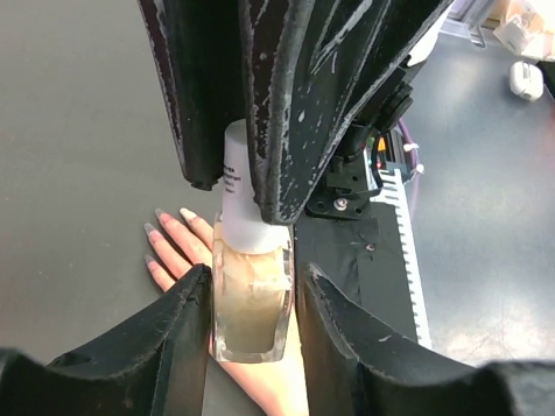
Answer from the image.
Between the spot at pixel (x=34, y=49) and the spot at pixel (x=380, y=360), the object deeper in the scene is the spot at pixel (x=34, y=49).
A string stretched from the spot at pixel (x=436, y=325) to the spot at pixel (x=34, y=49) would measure twenty inches.
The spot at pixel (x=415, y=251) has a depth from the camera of nineteen inches.
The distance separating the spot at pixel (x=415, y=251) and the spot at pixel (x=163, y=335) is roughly seventeen inches.
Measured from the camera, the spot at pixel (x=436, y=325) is seventeen inches away.
